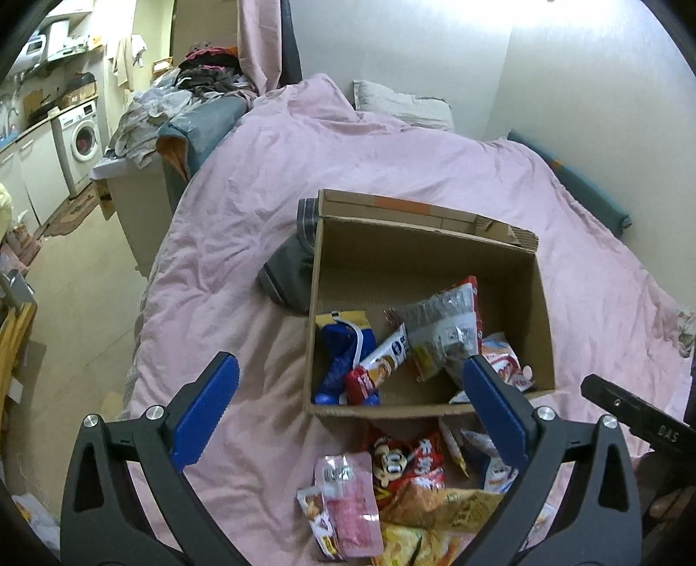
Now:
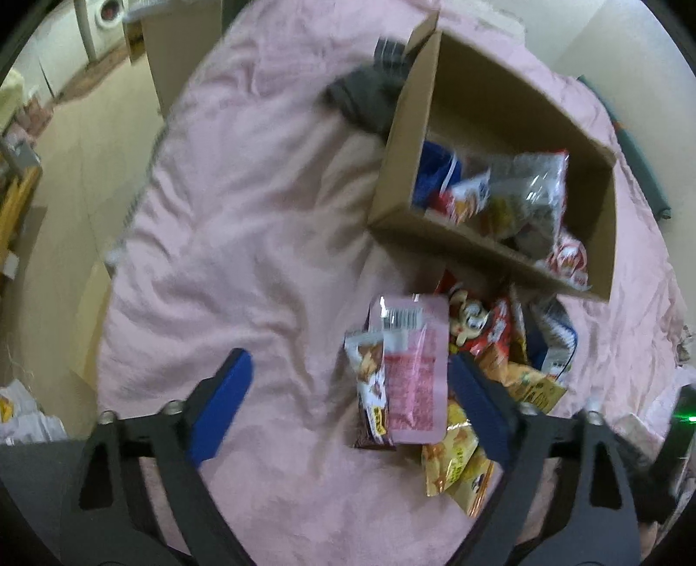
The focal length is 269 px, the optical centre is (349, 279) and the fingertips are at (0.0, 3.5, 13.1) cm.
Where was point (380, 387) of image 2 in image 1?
[325, 523]
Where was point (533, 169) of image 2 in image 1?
[441, 311]
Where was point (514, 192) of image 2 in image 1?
[427, 338]
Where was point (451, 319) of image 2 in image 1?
[375, 468]
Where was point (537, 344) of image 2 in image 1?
[480, 456]
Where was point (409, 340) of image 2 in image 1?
[343, 488]
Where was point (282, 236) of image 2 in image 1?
[240, 425]
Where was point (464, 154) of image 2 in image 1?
[383, 311]
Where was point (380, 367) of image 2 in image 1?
[323, 509]
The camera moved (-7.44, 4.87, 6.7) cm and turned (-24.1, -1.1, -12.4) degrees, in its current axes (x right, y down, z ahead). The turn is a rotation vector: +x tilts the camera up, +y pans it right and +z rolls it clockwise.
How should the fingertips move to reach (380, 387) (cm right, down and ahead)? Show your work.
In image 1: (325, 523)
Lens distortion: too large to triangulate
Depth by eye: about 16.9 cm
Right of the camera: about 2.1 cm
Down from the camera: about 7.3 cm
From the fingertips = (right, down, depth) - fingertips = (2.1, 7.3, 16.9) - (0.0, 3.5, 13.1) = (2.1, 3.8, 3.8) cm
Between the fingers? no
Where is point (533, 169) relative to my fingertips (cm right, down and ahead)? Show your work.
In image 1: (441, 311)
Lens distortion: too large to triangulate
Depth by eye: about 20.4 cm
Right of the camera: about 18.3 cm
Down from the camera: about -11.0 cm
From the fingertips = (right, down, depth) - fingertips = (18.3, -11.0, 20.4) - (0.0, 3.5, 13.1) = (18.3, -14.5, 7.3) cm
Between the fingers? no
